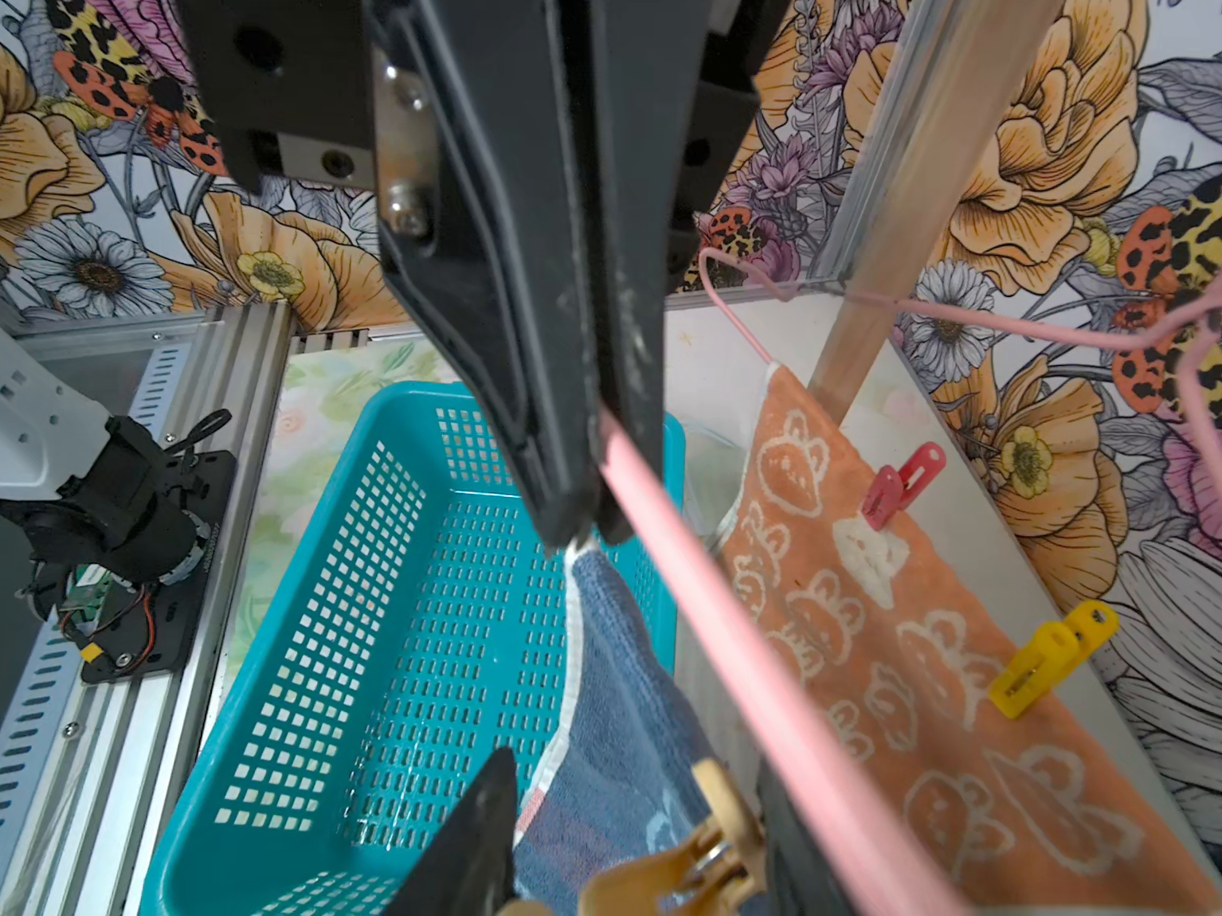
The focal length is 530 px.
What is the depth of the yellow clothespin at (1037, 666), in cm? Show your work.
True span: about 5.5 cm
Edges: (995, 705), (1106, 604)
Span in the image = sqrt((1106 - 995)^2 + (705 - 604)^2) = 150 px
Distance from the camera = focal length * true span / span in the image = 530 * 5.5 / 150 = 19.4 cm
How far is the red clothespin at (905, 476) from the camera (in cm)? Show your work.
True span: about 4.6 cm
Edges: (865, 517), (937, 445)
Span in the image = sqrt((937 - 865)^2 + (517 - 445)^2) = 102 px
Distance from the camera = focal length * true span / span in the image = 530 * 4.6 / 102 = 23.9 cm
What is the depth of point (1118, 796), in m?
0.183
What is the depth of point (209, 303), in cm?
62.1
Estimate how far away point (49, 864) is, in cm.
35.5
